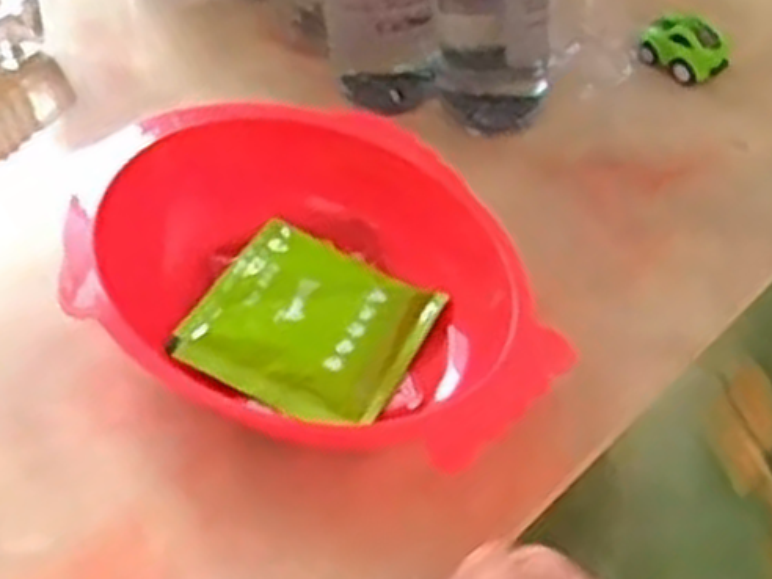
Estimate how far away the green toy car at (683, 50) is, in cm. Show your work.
Endpoints: (637, 50), (729, 50)
Real size ~ 4.6 cm
Size in pixels = 729 - 637 = 92 px
Focal length ~ 1250 px
Depth = focal length * real size / size in pixels = 1250 * 4.6 / 92 = 62.5 cm
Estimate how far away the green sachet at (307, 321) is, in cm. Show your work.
Endpoints: (210, 285), (404, 381)
Real size ~ 8.8 cm
Size in pixels = sqrt((404 - 210)**2 + (381 - 285)**2) = 216 px
Depth = focal length * real size / size in pixels = 1250 * 8.8 / 216 = 50.9 cm
